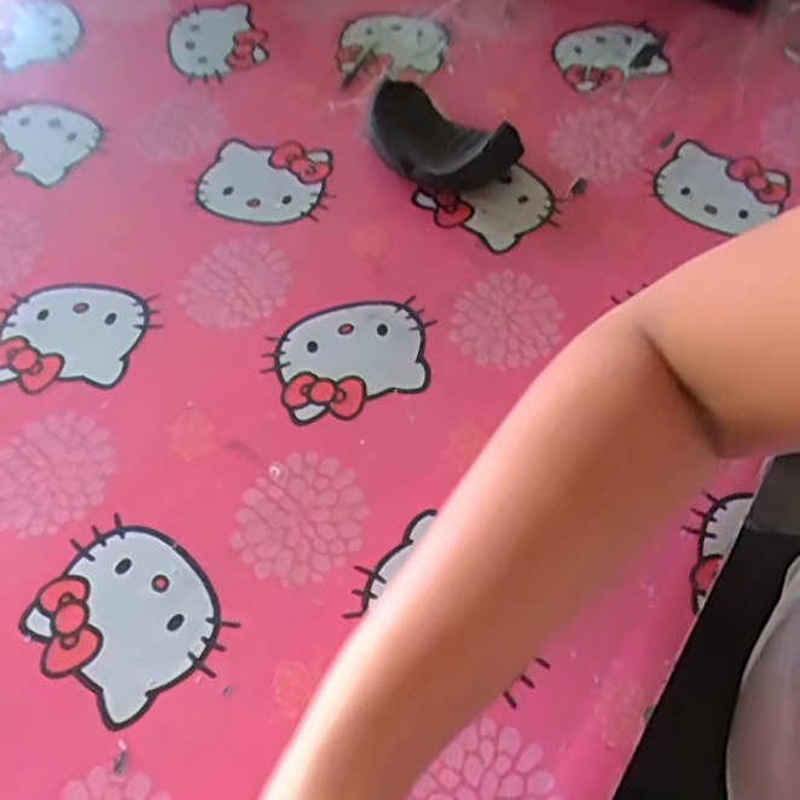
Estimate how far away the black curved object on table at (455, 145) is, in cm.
47.1
